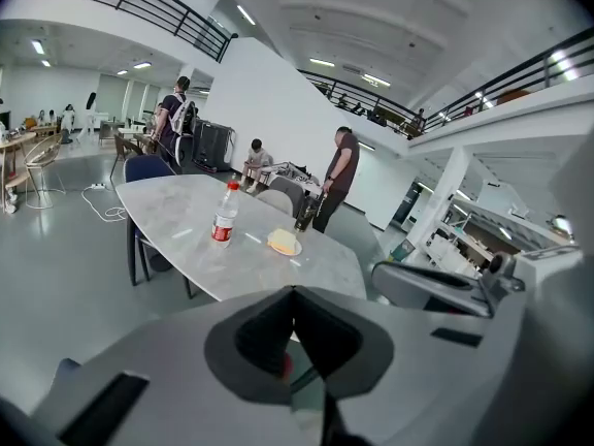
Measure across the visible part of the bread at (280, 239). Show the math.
Real size ≈ 11.5 cm
Edge pixels: (270, 234), (294, 246)
Size in pixels = sqrt((294 - 270)^2 + (246 - 234)^2) = 27 px
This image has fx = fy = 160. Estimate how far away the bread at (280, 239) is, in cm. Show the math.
Depth = focal length * real size / size in pixels = 160 * 11.5 / 27 = 68.1 cm
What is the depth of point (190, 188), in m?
0.78
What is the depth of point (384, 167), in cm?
447.3
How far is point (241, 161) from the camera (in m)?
3.59
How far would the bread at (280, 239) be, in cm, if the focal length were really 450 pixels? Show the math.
Depth = focal length * real size / size in pixels = 450 * 11.5 / 27 = 191.7 cm
